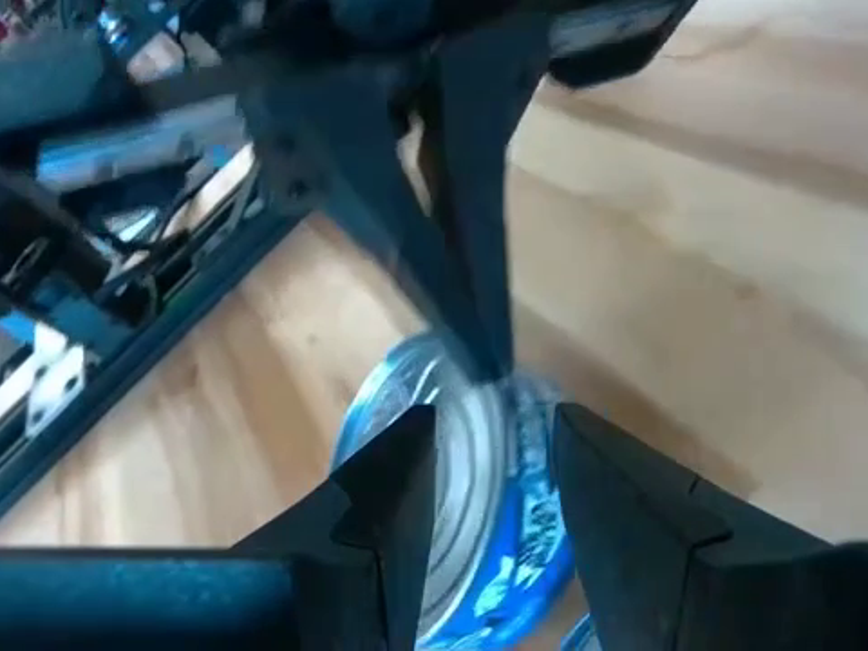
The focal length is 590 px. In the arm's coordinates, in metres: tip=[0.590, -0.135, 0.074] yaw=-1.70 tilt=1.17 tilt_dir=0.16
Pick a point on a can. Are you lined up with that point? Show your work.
Can: at (500, 572)
Spot straight below the gripper: (644, 563)
Offset right in the image ≈ -0.021 m
Offset up in the image ≈ -0.012 m
Image right, in the arm's axes = (cos(yaw), sin(yaw)) = (cos(-1.70), sin(-1.70)) = (-0.129, -0.992)
Image up, in the arm's axes = (-sin(yaw), cos(yaw)) = (0.992, -0.129)
Move = offset right × image right + offset up × image up = -0.021 × (-0.129, -0.992) + (-0.012) × (0.992, -0.129) = (-0.009, 0.022) m
Target = tip + move = (0.590, -0.135) + (-0.009, 0.022) = (0.581, -0.113) m
Distance to move = √((-0.009)² + 0.022²) = 0.024 m
Lined up (within 0.02 m)? 0.024 ≥ 0.02, so no
